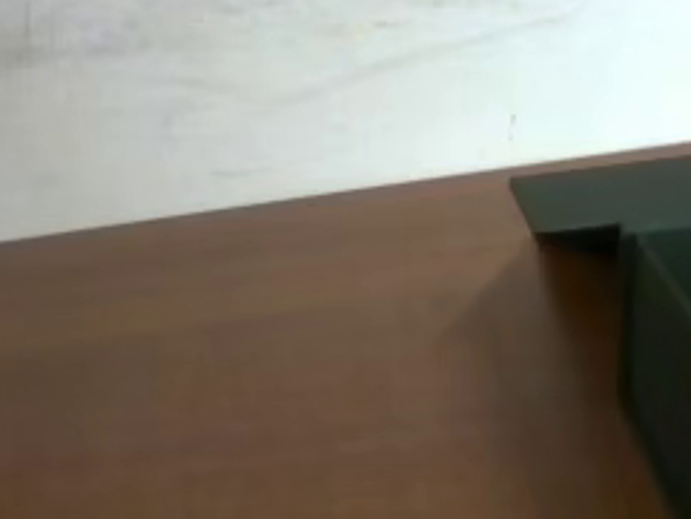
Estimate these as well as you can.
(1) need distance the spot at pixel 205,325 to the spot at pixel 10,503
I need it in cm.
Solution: 14.4 centimeters
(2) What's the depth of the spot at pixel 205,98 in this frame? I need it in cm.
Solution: 59.7 centimeters
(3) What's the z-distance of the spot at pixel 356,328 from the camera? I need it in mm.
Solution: 470 millimeters
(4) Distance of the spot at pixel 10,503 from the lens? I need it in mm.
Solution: 378 millimeters
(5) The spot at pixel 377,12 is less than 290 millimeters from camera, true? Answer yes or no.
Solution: no
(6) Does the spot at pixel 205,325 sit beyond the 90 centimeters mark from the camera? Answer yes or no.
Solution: no
